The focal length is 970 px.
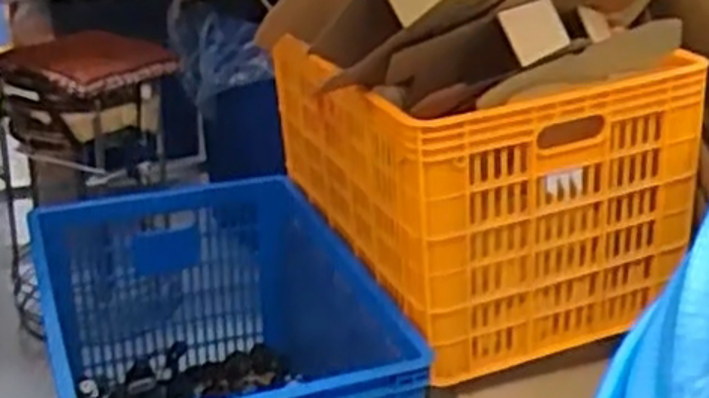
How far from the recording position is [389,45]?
120.8cm

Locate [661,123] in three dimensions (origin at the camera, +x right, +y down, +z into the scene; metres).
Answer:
(0.423, -0.103, 1.329)

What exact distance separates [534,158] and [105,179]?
0.95 m

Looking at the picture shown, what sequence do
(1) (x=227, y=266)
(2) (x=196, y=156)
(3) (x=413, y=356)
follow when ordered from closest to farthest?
1. (3) (x=413, y=356)
2. (1) (x=227, y=266)
3. (2) (x=196, y=156)

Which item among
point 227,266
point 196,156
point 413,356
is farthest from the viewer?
point 196,156

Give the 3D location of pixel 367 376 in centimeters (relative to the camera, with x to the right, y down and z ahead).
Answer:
(1.6, 22.4, 121.6)

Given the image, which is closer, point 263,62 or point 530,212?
point 530,212

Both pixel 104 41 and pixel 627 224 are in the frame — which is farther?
pixel 104 41

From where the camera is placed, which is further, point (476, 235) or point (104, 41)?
point (104, 41)

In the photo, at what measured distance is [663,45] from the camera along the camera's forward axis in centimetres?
127.5

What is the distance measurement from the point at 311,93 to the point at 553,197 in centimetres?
44.6

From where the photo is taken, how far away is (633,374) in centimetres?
50.7

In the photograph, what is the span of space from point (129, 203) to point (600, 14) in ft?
3.06

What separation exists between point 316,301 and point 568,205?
61.9 cm

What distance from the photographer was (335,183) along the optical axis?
1619 mm

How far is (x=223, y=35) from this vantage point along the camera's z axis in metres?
2.11

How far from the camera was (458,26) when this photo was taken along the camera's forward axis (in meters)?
1.27

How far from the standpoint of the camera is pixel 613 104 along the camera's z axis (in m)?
1.29

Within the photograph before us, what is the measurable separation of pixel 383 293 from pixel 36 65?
0.87 metres

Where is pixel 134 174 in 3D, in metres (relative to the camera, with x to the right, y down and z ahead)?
(-0.444, -0.048, 1.951)

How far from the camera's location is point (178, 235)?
1.83 m

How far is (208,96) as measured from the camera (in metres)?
2.10

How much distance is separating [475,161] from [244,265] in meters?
0.72
